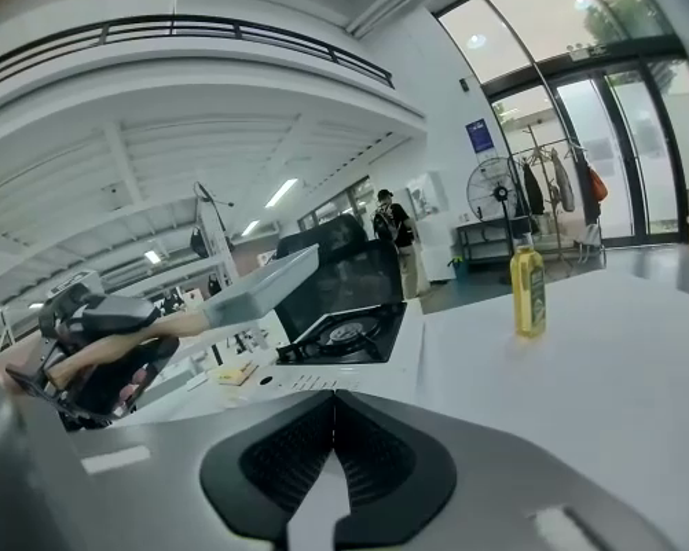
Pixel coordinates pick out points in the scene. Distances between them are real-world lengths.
1. What's the straight distance from point x=508, y=147 over to point x=244, y=158? Reply in plain English.
Taking depth into account, point x=508, y=147 and point x=244, y=158 are 3.68 m apart.
2. Work out which of point x=428, y=117 and point x=378, y=260 is closer to the camera. Reply in plain English.
Comparing how far point x=428, y=117 and point x=378, y=260 are from the camera, the nearer is point x=378, y=260.
3. how much farther is point x=312, y=202 compared to point x=418, y=265
Reply in plain English.
Depth-wise, point x=312, y=202 exceeds point x=418, y=265 by 1.44 m.
4. In this image, is point x=215, y=406 over 0.16 m away from the camera? (Y/N)
Y.
5. Depth of point x=244, y=158 from the viewer? Reply in plain English.
The z-distance from the camera to point x=244, y=158 is 2.57 m.
6. the depth at point x=508, y=147? Reply in plain English.
The z-distance from the camera to point x=508, y=147 is 2.24 m.
